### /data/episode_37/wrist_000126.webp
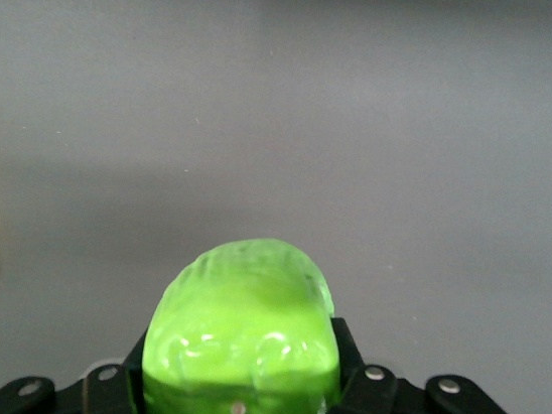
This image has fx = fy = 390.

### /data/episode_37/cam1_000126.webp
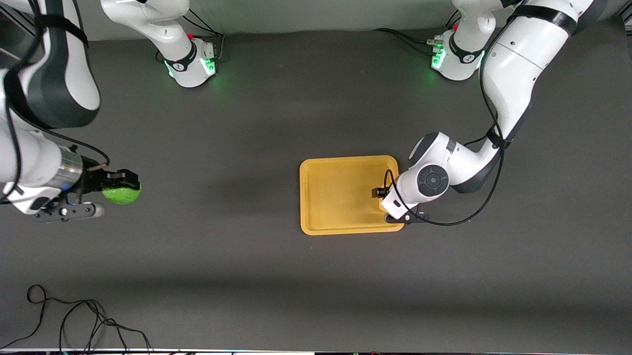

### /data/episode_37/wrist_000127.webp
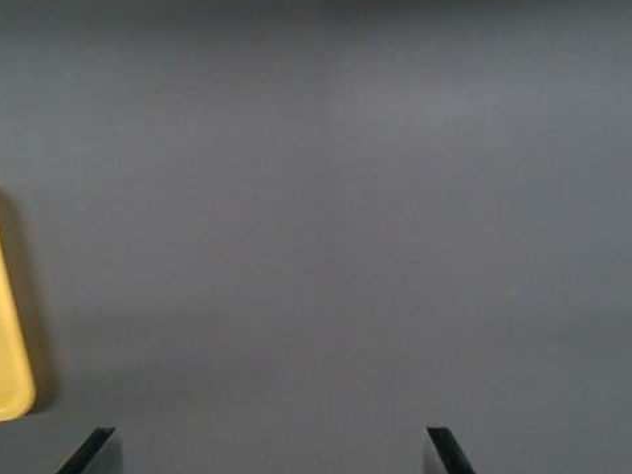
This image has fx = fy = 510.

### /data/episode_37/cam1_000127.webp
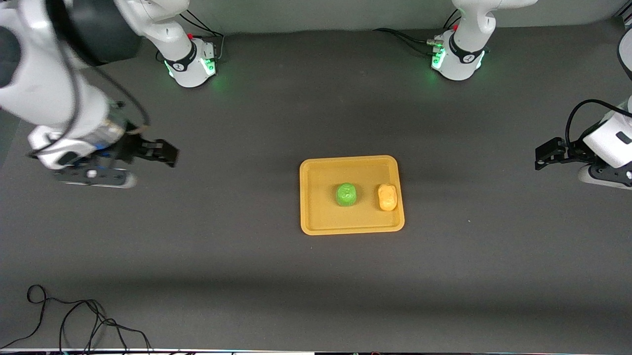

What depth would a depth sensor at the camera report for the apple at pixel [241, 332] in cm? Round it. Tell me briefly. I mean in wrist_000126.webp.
Roughly 11 centimetres.
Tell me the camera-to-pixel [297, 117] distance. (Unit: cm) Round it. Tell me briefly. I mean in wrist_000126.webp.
It's roughly 47 centimetres from the lens.
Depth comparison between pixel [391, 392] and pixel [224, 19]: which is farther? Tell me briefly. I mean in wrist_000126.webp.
Pixel [224, 19].
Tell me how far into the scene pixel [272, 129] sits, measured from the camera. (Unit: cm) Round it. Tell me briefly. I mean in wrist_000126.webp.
About 47 centimetres.
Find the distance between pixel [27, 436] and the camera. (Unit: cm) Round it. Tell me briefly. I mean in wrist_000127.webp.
58 centimetres from the camera.
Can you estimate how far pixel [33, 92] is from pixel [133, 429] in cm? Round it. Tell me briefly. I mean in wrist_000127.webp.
About 39 centimetres apart.
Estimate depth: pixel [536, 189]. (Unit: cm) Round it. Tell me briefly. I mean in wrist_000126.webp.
The camera is 49 centimetres from pixel [536, 189].
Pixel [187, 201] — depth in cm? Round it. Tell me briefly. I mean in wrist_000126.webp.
It's roughly 50 centimetres from the lens.
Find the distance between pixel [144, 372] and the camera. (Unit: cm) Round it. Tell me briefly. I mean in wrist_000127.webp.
58 centimetres.
